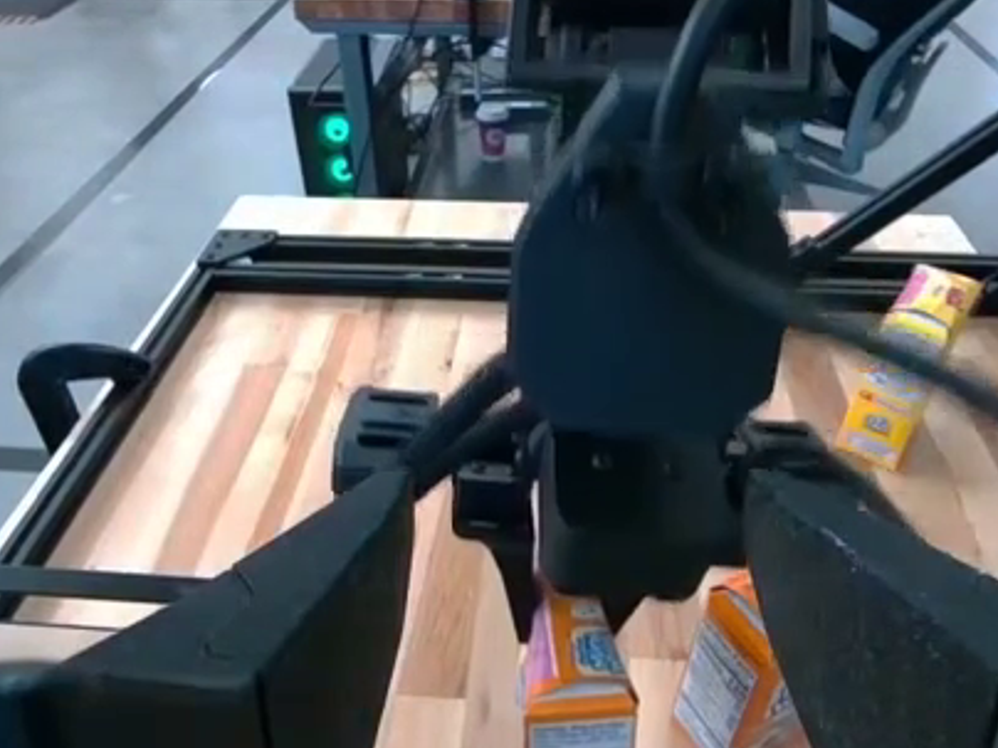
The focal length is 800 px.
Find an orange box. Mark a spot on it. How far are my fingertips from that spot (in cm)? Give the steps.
Where the fingertips would meet: pixel (590, 509), depth ≈ 11.0 cm
Orange box: pixel (579, 699), depth ≈ 27.6 cm
Forward = object depth - fingertip depth = 27.6 - 11.0 = 16.6 cm
Right of the fingertips ≈ 1.2 cm
Down from the fingertips ≈ 9.5 cm
Total distance = sqrt(forward^2 + right^2 + down^2) = sqrt(16.6^2 + 1.2^2 + 9.5^2) = 19.2 cm
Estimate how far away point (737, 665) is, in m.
0.34
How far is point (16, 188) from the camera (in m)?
2.88
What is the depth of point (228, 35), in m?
4.28
